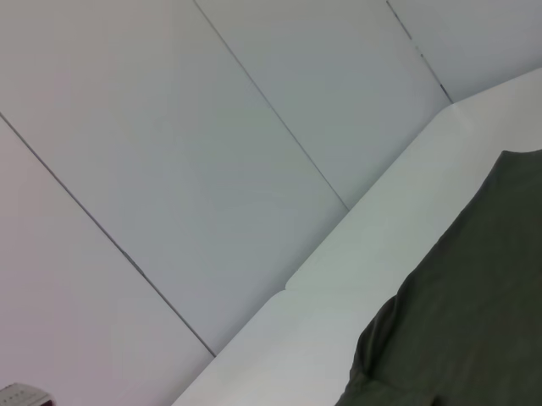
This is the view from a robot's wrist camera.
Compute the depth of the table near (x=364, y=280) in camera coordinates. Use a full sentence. The range from the camera to the table near (x=364, y=280) is 71.1 centimeters.
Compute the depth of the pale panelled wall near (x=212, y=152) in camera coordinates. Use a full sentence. The range from the camera to the pale panelled wall near (x=212, y=152) is 88.7 centimeters.
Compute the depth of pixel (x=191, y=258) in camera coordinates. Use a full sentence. The range from the camera to pixel (x=191, y=258) is 85.4 centimeters.
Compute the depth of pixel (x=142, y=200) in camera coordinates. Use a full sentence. The range from the camera to pixel (x=142, y=200) is 82.4 centimeters.
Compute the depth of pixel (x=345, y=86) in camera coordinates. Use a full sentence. The range from the camera to pixel (x=345, y=86) is 102.9 centimeters.
